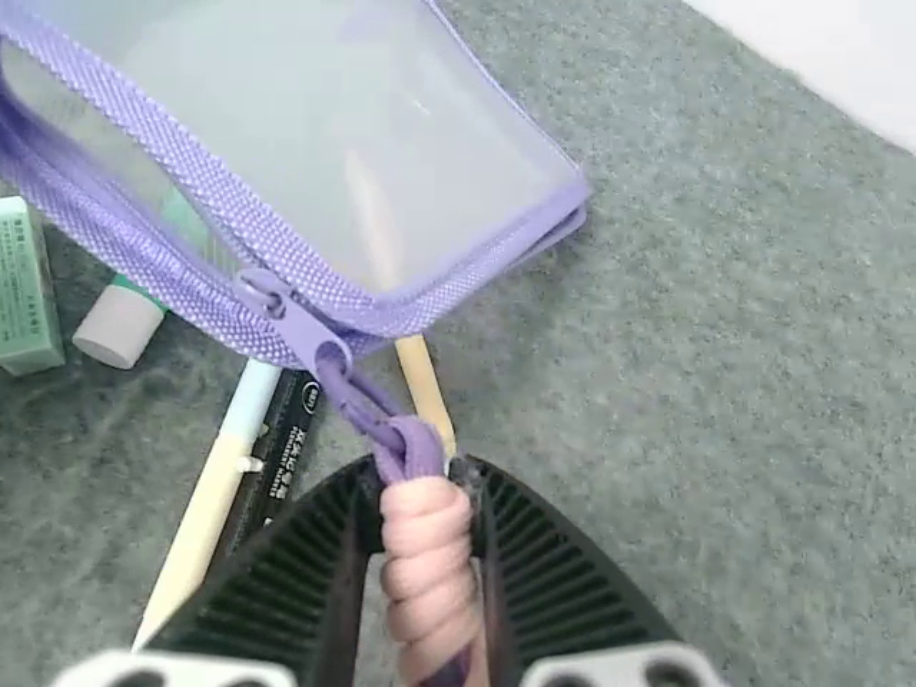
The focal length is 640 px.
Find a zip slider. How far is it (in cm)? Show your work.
Position in the image: (262, 289)
Edges: (243, 269), (346, 377)
Size in the image = sqrt((346 - 243)**2 + (377 - 269)**2) = 149 px
Actual size ~ 3.2 cm
Distance from the camera = focal length * actual size / size in the image = 640 * 3.2 / 149 = 13.7 cm
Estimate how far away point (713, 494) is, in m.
0.260
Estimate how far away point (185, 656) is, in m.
0.074
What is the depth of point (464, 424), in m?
0.243
